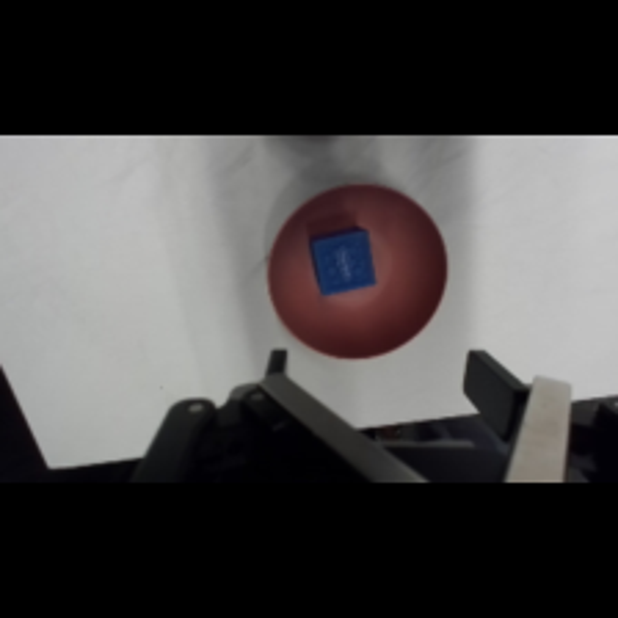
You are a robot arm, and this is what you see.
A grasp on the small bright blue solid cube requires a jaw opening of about 2.4in.
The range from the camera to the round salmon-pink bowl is 14.4in.
